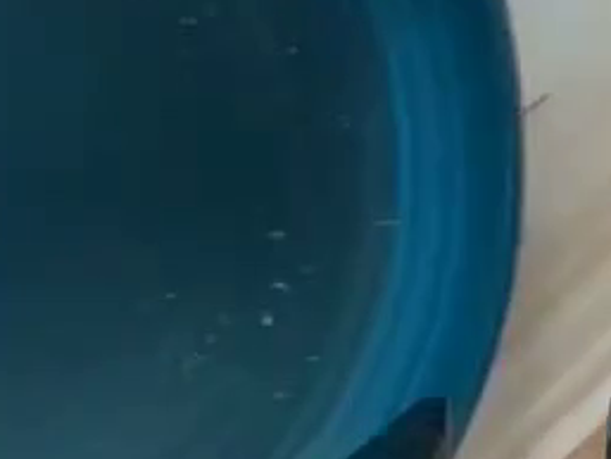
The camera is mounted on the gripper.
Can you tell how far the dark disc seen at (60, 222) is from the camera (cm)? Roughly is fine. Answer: 14 centimeters.
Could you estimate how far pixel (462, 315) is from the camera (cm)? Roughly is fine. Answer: 15 centimeters.
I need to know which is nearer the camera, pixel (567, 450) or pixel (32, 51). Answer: Pixel (32, 51).
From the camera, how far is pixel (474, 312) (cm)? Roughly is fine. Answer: 15 centimeters.
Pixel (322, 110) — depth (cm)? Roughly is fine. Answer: 14 centimeters.
